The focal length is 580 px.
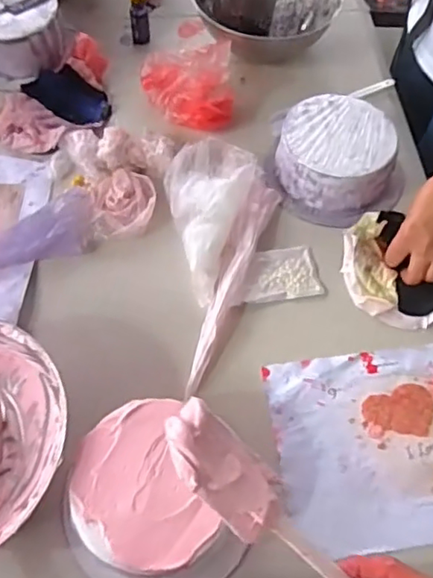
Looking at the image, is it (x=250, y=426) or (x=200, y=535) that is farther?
(x=250, y=426)

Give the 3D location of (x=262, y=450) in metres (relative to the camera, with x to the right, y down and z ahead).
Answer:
(0.048, 0.168, 0.621)

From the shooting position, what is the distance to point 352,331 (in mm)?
694

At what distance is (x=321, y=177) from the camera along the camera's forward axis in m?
0.72

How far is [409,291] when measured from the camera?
0.71 meters

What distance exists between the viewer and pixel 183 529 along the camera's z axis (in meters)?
0.51

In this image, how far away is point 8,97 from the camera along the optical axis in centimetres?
84.6

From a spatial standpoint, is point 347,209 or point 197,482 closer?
point 197,482

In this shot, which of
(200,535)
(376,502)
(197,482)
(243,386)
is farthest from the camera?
(243,386)

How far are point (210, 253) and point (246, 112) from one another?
0.969 ft

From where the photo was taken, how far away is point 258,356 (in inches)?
26.69

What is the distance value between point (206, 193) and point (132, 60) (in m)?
0.35

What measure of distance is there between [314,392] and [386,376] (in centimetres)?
8.5

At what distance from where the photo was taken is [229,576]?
0.57m

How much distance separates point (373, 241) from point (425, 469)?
275 mm

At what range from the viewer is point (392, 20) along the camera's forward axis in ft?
3.35

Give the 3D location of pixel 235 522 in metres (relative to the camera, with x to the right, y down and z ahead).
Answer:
(0.012, 0.148, 0.381)

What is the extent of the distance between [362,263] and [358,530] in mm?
302

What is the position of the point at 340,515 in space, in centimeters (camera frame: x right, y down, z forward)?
(12.2, 22.2, 58.8)

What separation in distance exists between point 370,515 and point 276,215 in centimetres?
38.1

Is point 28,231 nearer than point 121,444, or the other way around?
point 121,444

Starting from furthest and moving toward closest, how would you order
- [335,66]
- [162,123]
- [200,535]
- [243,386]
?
[335,66], [162,123], [243,386], [200,535]

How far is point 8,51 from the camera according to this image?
0.84 metres
